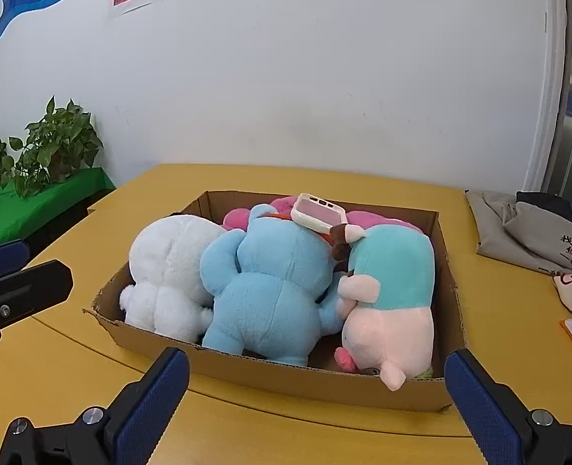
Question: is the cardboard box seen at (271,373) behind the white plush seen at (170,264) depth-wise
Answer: No

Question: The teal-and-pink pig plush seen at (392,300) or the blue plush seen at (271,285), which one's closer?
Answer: The teal-and-pink pig plush

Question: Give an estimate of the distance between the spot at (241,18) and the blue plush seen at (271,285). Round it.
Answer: 88cm

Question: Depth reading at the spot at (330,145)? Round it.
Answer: 93cm

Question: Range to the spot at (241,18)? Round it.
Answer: 80cm

